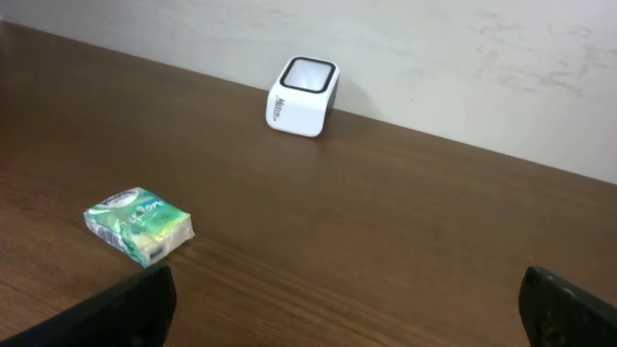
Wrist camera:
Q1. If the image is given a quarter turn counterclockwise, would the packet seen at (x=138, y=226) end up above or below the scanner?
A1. below

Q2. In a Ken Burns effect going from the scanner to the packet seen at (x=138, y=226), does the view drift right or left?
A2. left

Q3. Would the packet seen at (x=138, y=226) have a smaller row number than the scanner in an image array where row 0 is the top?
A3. no

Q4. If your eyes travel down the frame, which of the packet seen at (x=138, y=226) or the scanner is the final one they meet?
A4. the packet

